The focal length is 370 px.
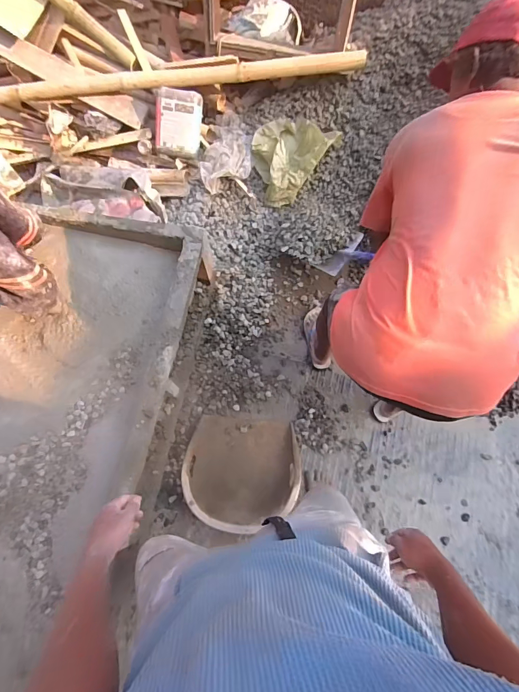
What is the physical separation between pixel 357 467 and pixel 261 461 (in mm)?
374

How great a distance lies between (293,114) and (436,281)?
50.30 inches

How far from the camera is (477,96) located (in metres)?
0.722

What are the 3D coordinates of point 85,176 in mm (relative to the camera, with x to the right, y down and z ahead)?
(-751, -730, 1607)

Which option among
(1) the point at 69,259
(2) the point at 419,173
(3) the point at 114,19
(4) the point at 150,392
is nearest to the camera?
(2) the point at 419,173

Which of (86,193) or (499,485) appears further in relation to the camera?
(86,193)

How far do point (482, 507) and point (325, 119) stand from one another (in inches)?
66.02

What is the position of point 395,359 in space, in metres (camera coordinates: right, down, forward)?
(0.265, 0.027, 0.727)

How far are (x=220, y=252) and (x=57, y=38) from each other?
1092 mm

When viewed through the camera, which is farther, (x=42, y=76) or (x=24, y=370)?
(x=42, y=76)

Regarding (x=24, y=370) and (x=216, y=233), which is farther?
(x=216, y=233)

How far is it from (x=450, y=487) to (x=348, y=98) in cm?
160.3

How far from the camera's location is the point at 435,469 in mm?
1426

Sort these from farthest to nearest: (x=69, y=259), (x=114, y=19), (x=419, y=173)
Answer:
(x=114, y=19) → (x=69, y=259) → (x=419, y=173)

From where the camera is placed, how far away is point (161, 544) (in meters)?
0.749

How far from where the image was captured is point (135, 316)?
51.31 inches

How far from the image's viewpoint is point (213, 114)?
163.2cm

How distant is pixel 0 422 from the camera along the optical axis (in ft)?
3.820

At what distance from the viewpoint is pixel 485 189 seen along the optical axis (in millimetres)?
658

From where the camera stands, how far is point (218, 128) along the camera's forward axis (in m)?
1.616

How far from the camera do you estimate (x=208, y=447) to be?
55.29 inches

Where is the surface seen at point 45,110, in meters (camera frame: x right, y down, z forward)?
(-0.950, -1.044, 1.653)

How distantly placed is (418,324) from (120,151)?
151.6cm
